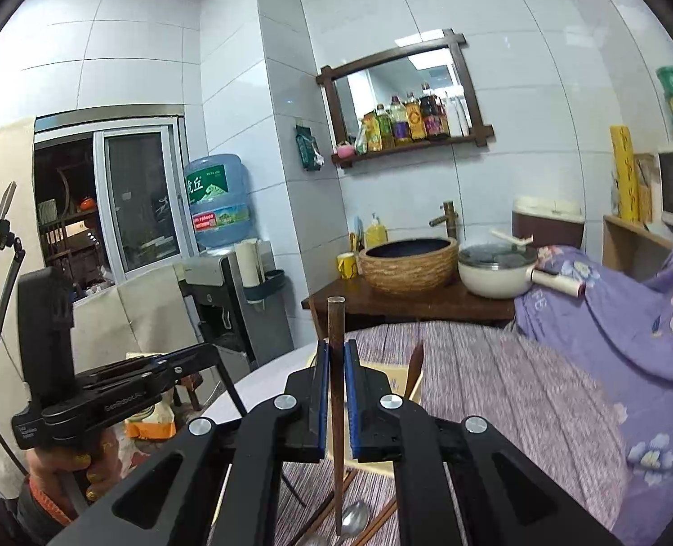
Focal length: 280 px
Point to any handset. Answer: I don't see the handset anywhere in the frame.
